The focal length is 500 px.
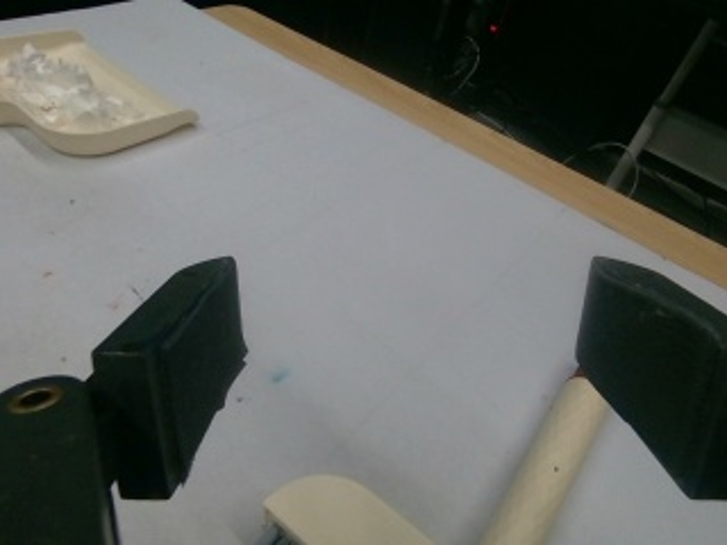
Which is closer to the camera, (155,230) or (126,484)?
(126,484)

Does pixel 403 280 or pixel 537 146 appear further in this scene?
pixel 537 146

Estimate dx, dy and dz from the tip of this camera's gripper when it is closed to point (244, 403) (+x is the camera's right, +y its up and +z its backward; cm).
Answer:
(-6.6, -5.4, -11.8)

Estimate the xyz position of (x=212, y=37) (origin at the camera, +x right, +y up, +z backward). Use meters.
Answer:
(-0.157, 0.245, -0.514)

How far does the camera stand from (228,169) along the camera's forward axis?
35.7cm

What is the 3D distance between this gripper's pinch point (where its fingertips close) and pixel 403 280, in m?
0.193

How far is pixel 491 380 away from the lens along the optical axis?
261mm

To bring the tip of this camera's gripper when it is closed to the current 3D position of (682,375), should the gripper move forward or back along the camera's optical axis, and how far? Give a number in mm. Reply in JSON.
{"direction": "back", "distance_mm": 40}

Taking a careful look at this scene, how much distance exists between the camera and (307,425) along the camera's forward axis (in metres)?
0.227

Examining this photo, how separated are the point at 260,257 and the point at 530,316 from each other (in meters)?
0.168

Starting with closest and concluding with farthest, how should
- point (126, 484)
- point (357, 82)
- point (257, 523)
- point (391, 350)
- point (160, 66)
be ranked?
point (126, 484)
point (257, 523)
point (391, 350)
point (160, 66)
point (357, 82)

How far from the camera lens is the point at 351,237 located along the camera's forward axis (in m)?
0.326

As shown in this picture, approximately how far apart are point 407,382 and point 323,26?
1.359 metres

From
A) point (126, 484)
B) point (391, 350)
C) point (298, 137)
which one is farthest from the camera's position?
point (298, 137)

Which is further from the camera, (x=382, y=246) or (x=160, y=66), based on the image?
(x=160, y=66)

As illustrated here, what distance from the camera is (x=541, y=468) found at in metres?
0.224

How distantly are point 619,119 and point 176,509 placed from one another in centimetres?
169.4

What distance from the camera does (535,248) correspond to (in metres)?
0.346

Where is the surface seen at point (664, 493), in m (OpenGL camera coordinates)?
(0.142, -0.104, -0.229)

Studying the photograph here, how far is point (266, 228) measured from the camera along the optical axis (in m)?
0.319

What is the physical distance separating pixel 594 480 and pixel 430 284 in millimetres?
135

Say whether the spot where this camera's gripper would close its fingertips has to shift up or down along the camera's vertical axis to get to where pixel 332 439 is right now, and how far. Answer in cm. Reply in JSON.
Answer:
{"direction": "down", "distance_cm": 6.9}

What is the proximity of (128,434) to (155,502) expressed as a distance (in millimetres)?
152

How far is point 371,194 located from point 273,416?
189 millimetres

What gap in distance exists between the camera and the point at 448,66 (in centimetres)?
176.9

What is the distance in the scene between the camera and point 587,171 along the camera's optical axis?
1645 mm

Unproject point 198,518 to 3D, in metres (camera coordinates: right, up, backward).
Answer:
(-0.064, -0.096, -0.193)
